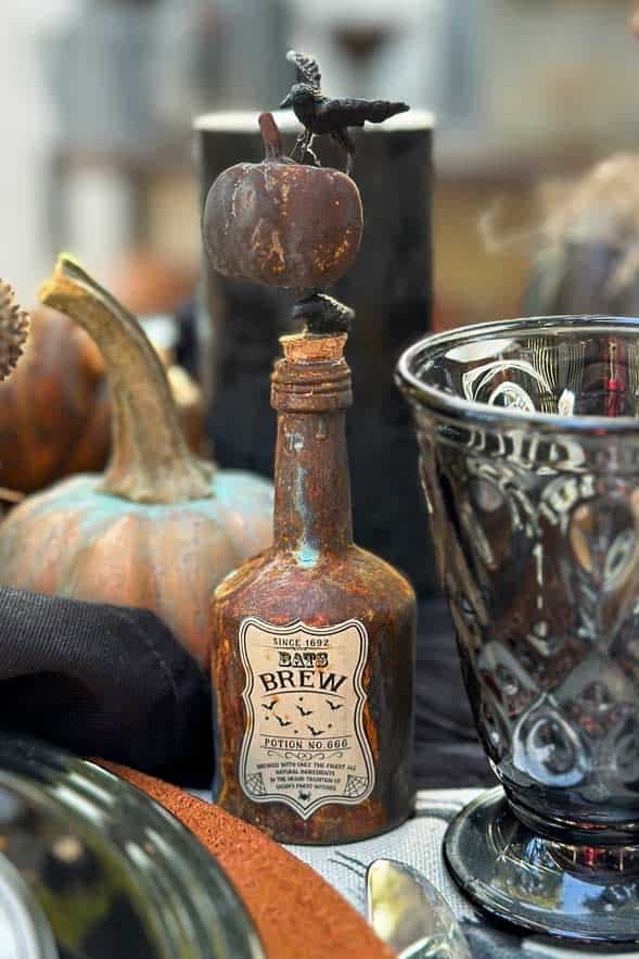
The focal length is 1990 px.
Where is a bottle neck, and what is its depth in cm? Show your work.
Location: (311, 454)
Opposite edges: (311, 343), (311, 567)
Apparent size = 567 - 343 = 224 px
Actual size: about 6.5 cm
Distance from the camera = focal length * actual size / apparent size = 1990 * 6.5 / 224 = 57.7 cm
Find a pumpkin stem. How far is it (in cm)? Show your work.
Location: (133, 396)
Opposite edges: (66, 255), (177, 501)
Apparent size = sqrt((177 - 66)^2 + (501 - 255)^2) = 270 px
Actual size: about 9.1 cm
Distance from the camera = focal length * actual size / apparent size = 1990 * 9.1 / 270 = 67.1 cm
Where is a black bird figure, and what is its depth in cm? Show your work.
Location: (329, 111)
Opposite edges: (290, 89), (382, 122)
Apparent size = sqrt((382 - 290)^2 + (122 - 89)^2) = 98 px
Actual size: about 2.7 cm
Distance from the camera = focal length * actual size / apparent size = 1990 * 2.7 / 98 = 54.8 cm
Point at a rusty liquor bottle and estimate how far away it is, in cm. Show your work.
Location: (316, 638)
Opposite edges: (307, 333), (316, 842)
Apparent size = sqrt((316 - 307)^2 + (842 - 333)^2) = 509 px
Actual size: about 14.7 cm
Distance from the camera = focal length * actual size / apparent size = 1990 * 14.7 / 509 = 57.5 cm
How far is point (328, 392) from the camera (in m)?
0.57
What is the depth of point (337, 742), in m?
0.57
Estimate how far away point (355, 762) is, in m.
0.57
